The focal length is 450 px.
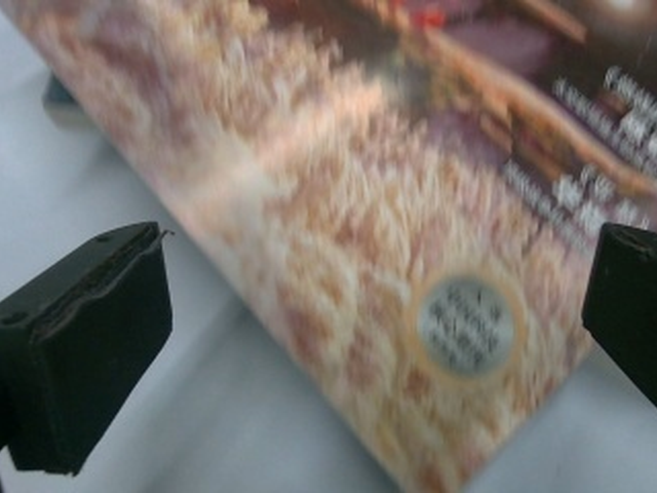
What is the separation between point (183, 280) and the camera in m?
0.13

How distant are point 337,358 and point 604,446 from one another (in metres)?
0.08

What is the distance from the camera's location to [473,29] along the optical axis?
133 mm

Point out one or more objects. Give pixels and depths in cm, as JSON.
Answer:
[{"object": "red magazine", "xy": [407, 185], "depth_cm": 11.9}]

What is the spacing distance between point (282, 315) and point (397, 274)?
0.100 feet

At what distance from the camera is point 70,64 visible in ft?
0.40

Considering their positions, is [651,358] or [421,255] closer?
[651,358]

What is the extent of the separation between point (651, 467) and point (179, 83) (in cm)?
16.7

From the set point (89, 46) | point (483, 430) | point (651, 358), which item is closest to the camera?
point (651, 358)

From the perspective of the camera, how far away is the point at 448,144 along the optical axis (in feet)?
0.40

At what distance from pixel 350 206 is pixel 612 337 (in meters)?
0.07

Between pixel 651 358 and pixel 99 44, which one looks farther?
pixel 99 44

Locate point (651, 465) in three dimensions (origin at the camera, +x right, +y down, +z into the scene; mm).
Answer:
(90, 61, 119)

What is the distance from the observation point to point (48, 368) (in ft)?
0.19

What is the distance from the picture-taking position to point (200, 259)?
134 mm

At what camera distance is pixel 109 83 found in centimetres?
12.0

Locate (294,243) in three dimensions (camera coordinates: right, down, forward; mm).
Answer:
(-8, -1, 113)

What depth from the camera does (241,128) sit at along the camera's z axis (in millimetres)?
120
